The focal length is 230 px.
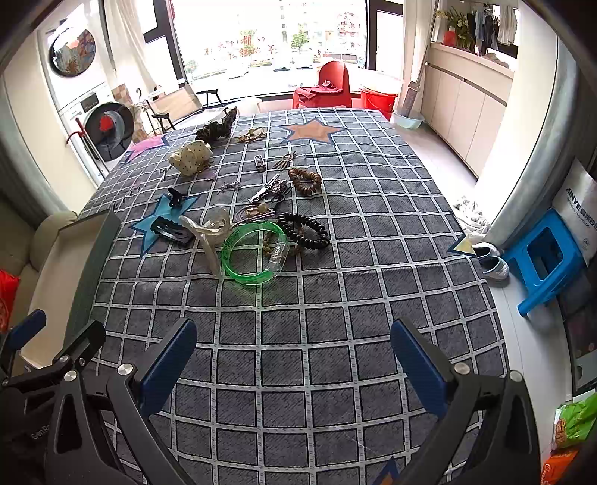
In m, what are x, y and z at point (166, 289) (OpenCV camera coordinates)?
(-0.149, 0.041, 0.242)

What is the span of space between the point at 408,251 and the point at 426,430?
7.88 inches

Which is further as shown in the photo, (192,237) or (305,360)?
(192,237)

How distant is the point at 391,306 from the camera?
0.213m

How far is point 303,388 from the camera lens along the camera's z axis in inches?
6.94

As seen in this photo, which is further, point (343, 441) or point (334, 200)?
point (334, 200)

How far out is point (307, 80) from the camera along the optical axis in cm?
166.6

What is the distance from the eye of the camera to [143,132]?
5.221 feet

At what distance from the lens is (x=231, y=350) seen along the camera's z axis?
201mm

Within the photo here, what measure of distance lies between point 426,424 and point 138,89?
2.452m

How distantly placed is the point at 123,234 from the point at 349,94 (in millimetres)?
1778

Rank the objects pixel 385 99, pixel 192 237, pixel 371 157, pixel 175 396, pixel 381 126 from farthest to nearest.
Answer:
pixel 385 99 → pixel 381 126 → pixel 371 157 → pixel 192 237 → pixel 175 396

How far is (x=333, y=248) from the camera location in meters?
0.260

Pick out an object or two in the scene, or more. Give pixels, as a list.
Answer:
- green bangle (254, 257)
- black coiled bracelet (304, 231)

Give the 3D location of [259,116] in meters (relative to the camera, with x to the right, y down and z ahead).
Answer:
(-0.087, -0.365, 0.523)

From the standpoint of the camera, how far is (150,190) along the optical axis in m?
0.369

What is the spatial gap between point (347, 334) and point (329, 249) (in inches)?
3.89

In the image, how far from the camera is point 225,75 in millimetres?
1591
